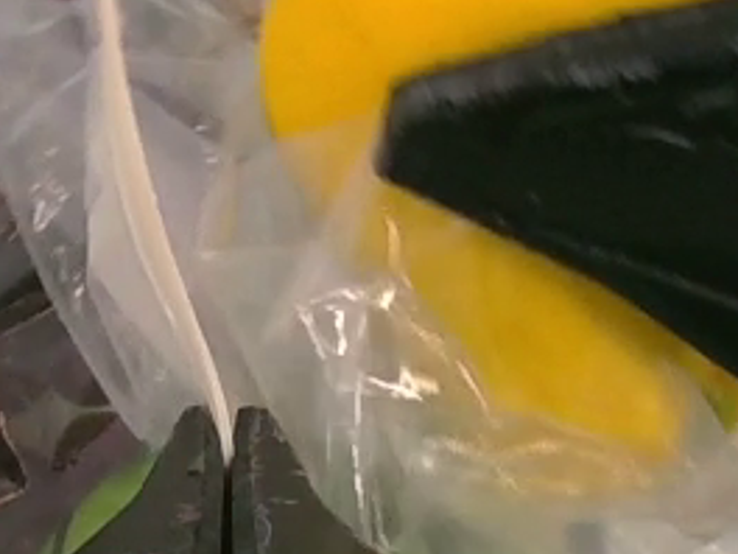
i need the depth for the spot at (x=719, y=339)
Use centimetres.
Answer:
It's 12.9 centimetres away.
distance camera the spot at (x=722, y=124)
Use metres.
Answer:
Around 0.109 metres.
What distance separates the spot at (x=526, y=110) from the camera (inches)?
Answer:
4.6 inches.
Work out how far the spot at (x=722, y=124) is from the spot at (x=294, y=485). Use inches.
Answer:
It comes to 2.2 inches.
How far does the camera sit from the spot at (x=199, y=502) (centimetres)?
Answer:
About 10.6 centimetres from the camera.
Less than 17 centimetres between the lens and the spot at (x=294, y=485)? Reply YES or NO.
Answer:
YES
